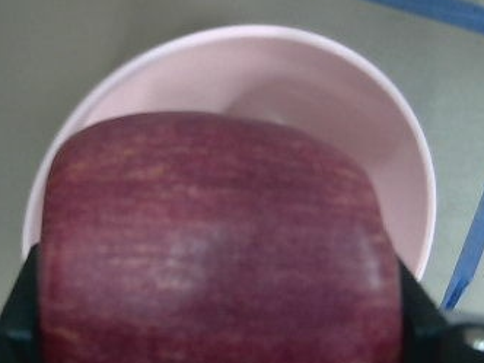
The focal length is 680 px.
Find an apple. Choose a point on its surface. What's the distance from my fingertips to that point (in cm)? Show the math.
Where the fingertips would meet: pixel (208, 279), depth: about 15.9 cm
Apple: pixel (220, 292), depth: about 12.0 cm
Ahead = object depth - fingertip depth = 12.0 - 15.9 = -3.9 cm
Right of the fingertips: about -0.1 cm
Down from the fingertips: about -0.7 cm
Distance = sqrt(ahead^2 + right^2 + down^2) = sqrt((-3.9)^2 + (-0.1)^2 + (-0.7)^2) = 4.0 cm
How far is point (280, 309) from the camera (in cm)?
12.0
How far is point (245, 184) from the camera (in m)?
0.130
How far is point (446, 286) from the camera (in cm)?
27.7
